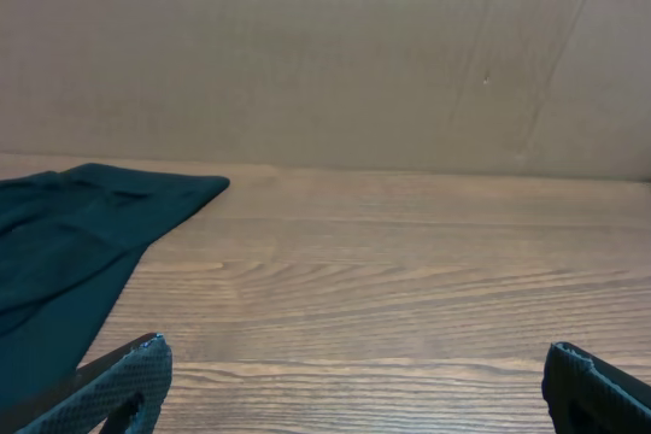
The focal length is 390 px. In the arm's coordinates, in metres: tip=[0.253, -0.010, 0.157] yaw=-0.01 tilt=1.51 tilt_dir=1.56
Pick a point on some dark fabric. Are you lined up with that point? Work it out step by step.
Dark fabric: at (68, 224)
Going straight down, the gripper lands: below the image
Gap right in the image ≈ -0.288 m
Gap up in the image ≈ 0.274 m
Image right, in the arm's axes = (cos(yaw), sin(yaw)) = (cos(-0.01), sin(-0.01)) = (1.000, -0.010)
Image up, in the arm's axes = (-sin(yaw), cos(yaw)) = (0.010, 1.000)
Move = gap right · image right + gap up · image up = -0.288 · (1.000, -0.010) + 0.274 · (0.010, 1.000) = (-0.285, 0.277) m
Goal = tip + move = (0.253, -0.010) + (-0.285, 0.277) = (-0.032, 0.267) m
Length of the move = √((-0.285)² + 0.277²) = 0.397 m
Lined up (within 0.02 m)? 0.397 ≥ 0.02, so no
